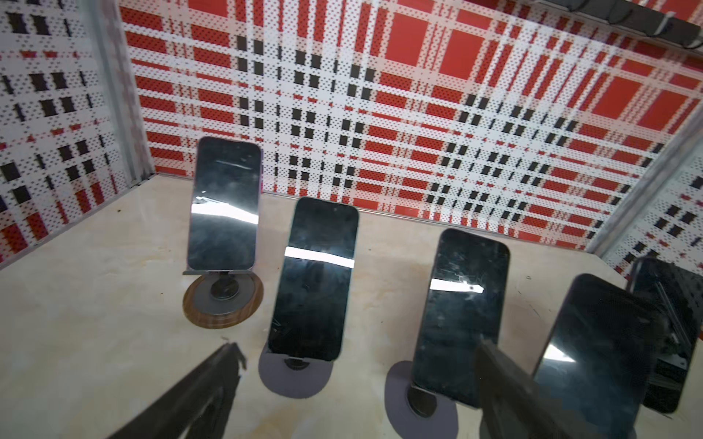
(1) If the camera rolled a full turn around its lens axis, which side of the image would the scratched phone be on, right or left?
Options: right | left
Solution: right
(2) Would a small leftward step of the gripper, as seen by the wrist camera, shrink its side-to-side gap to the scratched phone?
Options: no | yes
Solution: no
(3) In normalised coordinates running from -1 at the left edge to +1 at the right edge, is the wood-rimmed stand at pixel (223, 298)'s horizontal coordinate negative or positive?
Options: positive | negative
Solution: negative
